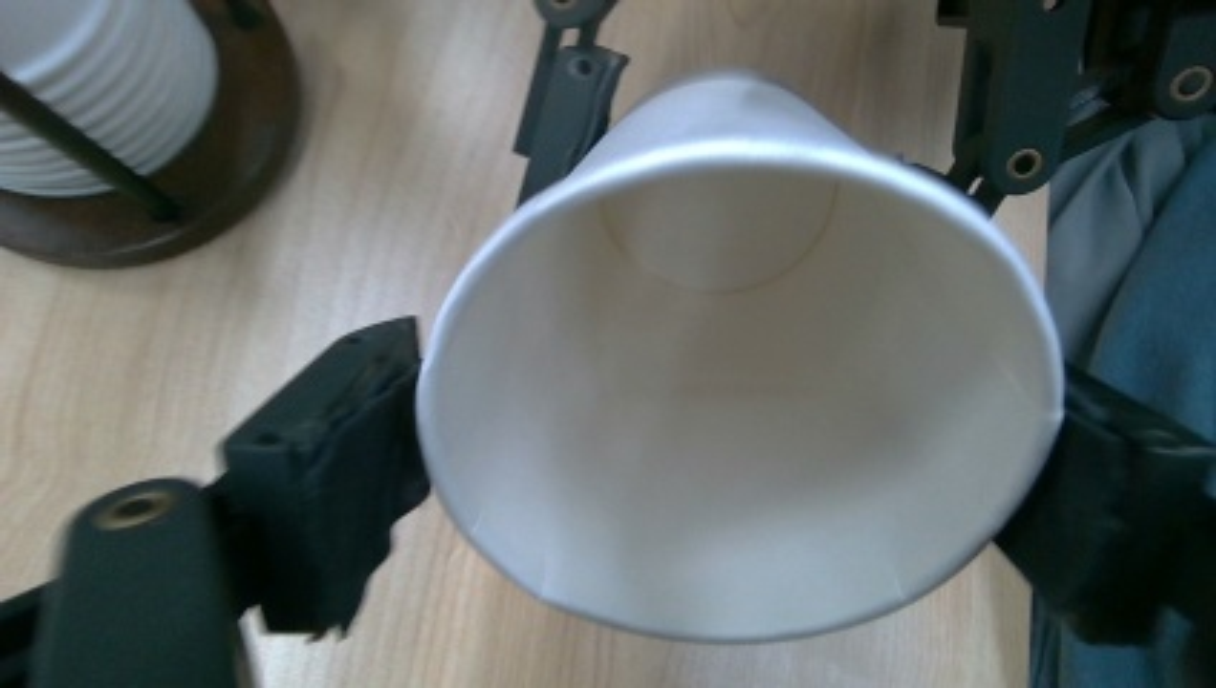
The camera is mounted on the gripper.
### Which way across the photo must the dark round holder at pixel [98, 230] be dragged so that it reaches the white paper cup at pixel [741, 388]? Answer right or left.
right

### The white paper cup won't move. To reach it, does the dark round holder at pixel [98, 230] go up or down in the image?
down

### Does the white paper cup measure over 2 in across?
yes

